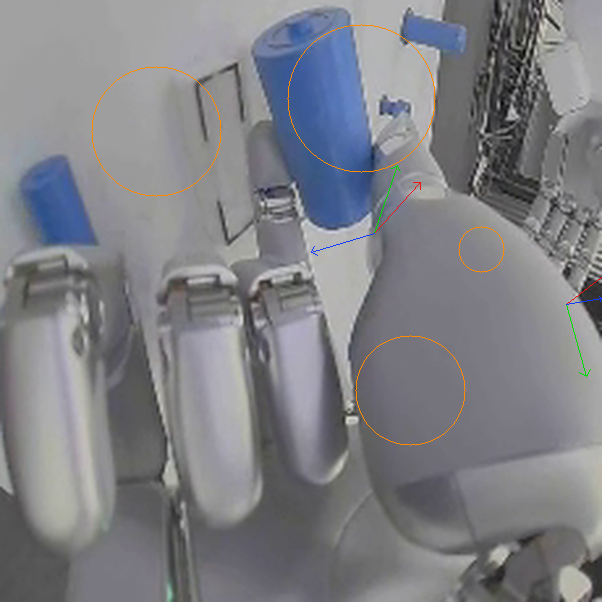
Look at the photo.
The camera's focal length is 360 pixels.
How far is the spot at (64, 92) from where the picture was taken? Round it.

~0.08 m

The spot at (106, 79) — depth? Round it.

~0.09 m

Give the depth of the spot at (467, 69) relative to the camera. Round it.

~0.40 m

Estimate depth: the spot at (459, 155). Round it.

~0.49 m

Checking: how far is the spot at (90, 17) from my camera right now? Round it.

~0.08 m

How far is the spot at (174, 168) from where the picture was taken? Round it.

~0.12 m

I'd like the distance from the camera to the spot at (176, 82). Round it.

~0.11 m

